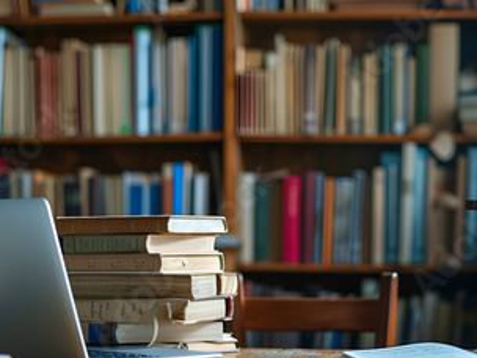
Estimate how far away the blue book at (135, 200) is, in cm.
264.6
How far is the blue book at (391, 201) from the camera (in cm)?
256.1
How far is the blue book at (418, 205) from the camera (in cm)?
255.3
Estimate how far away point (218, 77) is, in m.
2.609
